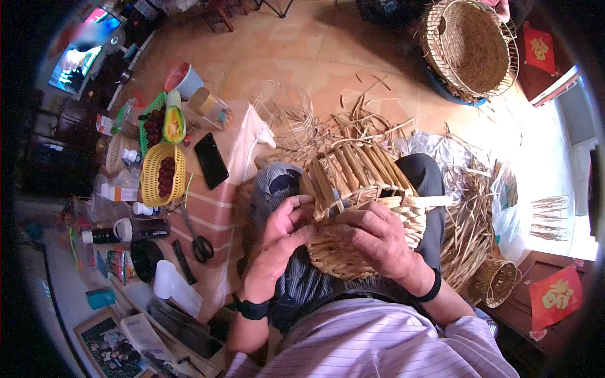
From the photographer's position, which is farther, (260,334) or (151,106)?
(151,106)

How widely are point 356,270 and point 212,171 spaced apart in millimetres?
445

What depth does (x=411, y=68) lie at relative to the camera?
0.795 metres

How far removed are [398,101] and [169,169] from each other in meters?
1.045

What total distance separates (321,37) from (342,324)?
1.303 m

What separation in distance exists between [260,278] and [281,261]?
0.144ft

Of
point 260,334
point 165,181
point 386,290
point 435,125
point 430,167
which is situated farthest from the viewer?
point 435,125

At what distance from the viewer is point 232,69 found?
992 mm

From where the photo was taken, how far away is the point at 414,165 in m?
0.396

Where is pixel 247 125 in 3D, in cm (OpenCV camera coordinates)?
(-17.1, -19.4, 51.3)

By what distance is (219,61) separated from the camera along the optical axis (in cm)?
101.1

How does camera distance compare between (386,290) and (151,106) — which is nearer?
(386,290)

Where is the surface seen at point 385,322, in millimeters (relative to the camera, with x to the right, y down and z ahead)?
(126, 206, 240)

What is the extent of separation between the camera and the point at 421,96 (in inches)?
31.63

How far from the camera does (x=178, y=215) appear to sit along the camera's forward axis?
0.503 m

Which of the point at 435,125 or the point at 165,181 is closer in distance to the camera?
the point at 165,181

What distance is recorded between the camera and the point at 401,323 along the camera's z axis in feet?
0.777

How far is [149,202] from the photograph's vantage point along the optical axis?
0.479 m

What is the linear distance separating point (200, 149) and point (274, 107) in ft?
2.104

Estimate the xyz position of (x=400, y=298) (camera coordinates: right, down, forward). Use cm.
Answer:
(18.8, 21.2, 31.6)

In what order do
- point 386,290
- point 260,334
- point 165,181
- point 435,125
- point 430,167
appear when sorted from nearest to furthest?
point 260,334 → point 386,290 → point 430,167 → point 165,181 → point 435,125

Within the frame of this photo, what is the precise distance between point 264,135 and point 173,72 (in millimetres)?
1025

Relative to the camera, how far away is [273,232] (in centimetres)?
29.2
